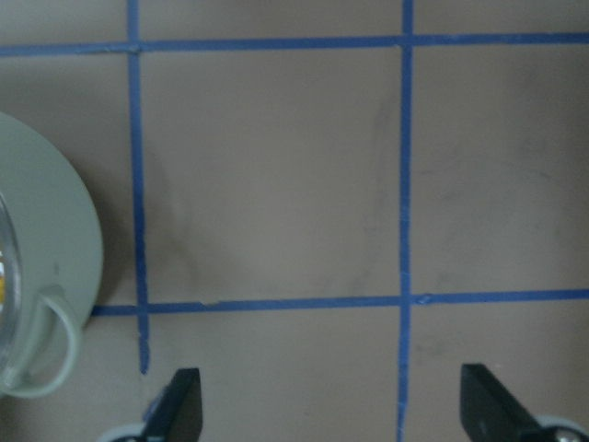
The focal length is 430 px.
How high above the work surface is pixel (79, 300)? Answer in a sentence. Pixel (79, 300) is 5.4 cm above the work surface.
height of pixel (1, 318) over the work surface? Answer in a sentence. Relative to the work surface, the height of pixel (1, 318) is 12.1 cm.
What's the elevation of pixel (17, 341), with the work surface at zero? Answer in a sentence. Pixel (17, 341) is 11.8 cm above the work surface.
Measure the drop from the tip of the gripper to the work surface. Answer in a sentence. The fingertips are 23.5 cm off the work surface.
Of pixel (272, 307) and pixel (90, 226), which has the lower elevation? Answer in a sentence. The one that's lower is pixel (272, 307).
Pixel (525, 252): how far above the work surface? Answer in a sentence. Pixel (525, 252) is 0.0 cm above the work surface.
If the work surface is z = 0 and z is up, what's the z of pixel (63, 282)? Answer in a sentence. Relative to the work surface, the height of pixel (63, 282) is 8.2 cm.
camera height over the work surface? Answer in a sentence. The camera is 38.8 cm above the work surface.
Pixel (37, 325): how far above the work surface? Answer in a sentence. Measured up from the work surface, pixel (37, 325) is at 10.9 cm.
